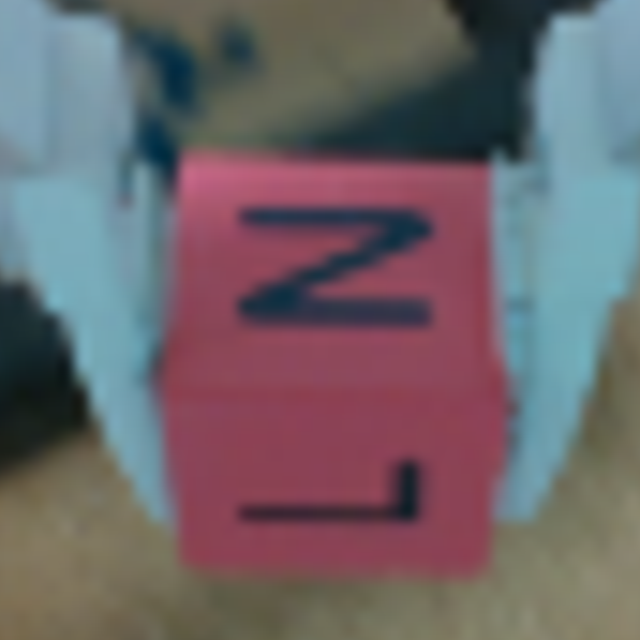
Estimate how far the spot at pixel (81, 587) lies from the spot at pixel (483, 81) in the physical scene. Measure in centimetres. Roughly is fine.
~20 cm
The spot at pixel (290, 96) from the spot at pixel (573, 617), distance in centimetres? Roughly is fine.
~16 cm
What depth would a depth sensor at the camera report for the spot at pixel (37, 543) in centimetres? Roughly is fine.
~44 cm
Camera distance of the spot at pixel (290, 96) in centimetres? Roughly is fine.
~37 cm
